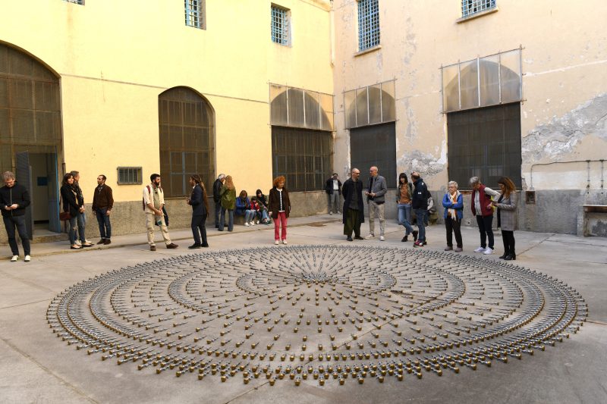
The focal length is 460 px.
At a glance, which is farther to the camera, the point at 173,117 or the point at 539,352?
the point at 173,117

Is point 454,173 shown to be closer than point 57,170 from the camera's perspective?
No

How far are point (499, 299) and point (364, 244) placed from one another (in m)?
5.08

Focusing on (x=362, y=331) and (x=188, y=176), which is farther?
(x=188, y=176)

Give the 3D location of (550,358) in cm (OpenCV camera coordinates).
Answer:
(206, 130, 385)

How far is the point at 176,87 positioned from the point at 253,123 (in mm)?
2930

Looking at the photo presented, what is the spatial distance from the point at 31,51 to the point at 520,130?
42.3ft

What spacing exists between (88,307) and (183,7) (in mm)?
11175

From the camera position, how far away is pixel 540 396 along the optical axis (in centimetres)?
320

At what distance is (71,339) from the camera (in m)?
4.49

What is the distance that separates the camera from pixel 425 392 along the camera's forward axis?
3.33m

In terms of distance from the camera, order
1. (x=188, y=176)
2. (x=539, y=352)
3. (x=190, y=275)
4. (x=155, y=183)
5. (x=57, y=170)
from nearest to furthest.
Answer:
(x=539, y=352) < (x=190, y=275) < (x=155, y=183) < (x=57, y=170) < (x=188, y=176)

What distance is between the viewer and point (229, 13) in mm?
15109

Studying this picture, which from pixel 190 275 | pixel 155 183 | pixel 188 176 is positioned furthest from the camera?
pixel 188 176

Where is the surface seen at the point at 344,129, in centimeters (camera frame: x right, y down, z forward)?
(163, -287, 1819)

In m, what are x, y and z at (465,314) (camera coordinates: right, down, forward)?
(1.80, 1.25, 5.13)

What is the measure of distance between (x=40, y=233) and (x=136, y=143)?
11.3 feet

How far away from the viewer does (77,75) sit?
11969mm

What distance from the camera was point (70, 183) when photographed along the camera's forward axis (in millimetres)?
10227

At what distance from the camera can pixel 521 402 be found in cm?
313

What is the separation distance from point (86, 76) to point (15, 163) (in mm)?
2852

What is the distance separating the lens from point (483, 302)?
561 centimetres

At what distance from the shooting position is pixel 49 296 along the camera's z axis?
6.18 meters
